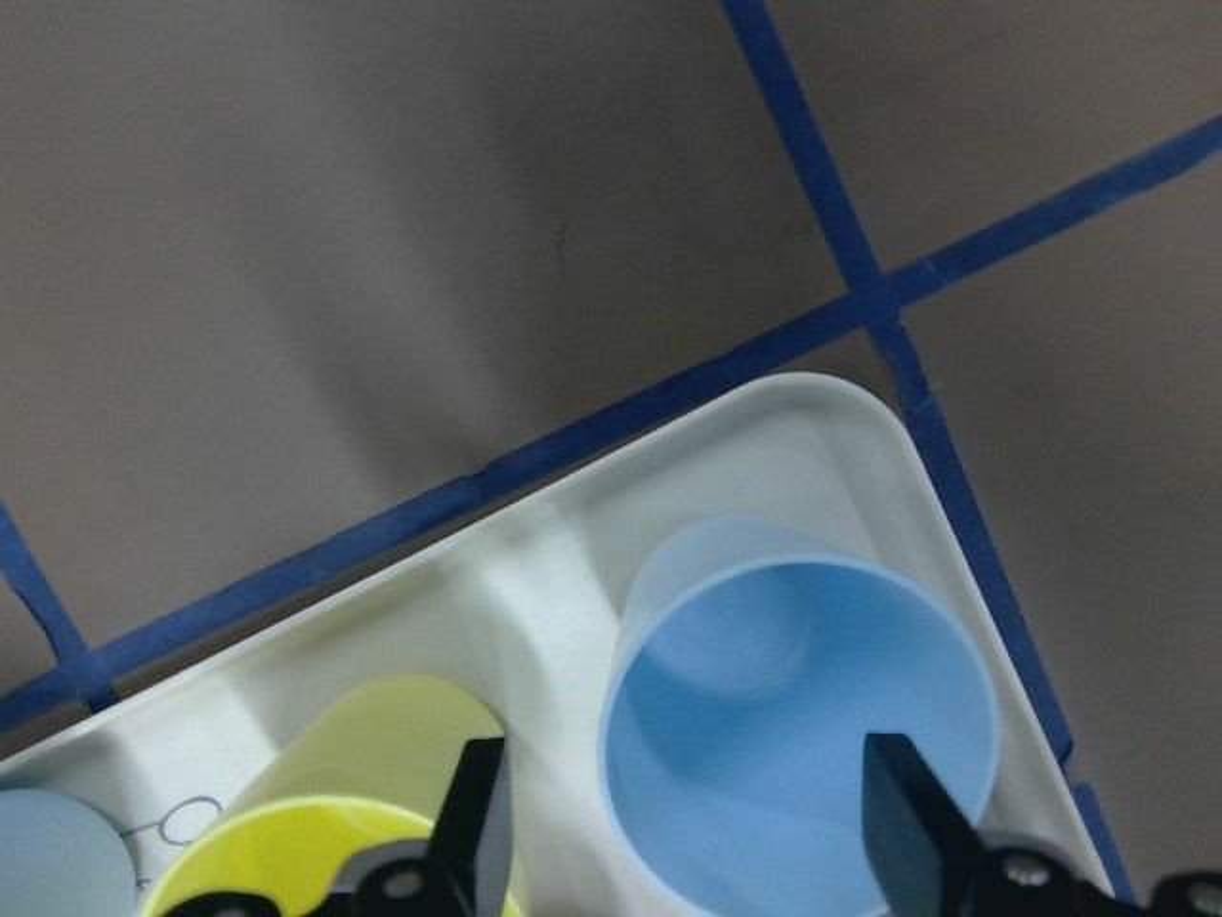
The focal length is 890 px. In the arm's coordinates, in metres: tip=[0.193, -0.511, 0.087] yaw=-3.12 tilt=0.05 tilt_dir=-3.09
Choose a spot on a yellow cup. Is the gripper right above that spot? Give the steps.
Yellow cup: at (363, 778)
Where the gripper would land: (646, 632)
Gap right in the picture ≈ -0.061 m
Gap up in the picture ≈ -0.004 m
Picture right, in the arm's axes = (cos(yaw), sin(yaw)) = (cos(-3.12), sin(-3.12)) = (-1.000, -0.022)
Picture up, in the arm's axes = (-sin(yaw), cos(yaw)) = (0.022, -1.000)
Move = gap right × picture right + gap up × picture up = -0.061 × (-1.000, -0.022) + (-0.004) × (0.022, -1.000) = (0.061, 0.005) m
New position = tip + move = (0.193, -0.511) + (0.061, 0.005) = (0.254, -0.506) m
Distance to move = √(0.061² + 0.005²) = 0.061 m
Lined up (within 0.02 m)? 0.061 ≥ 0.02, so no
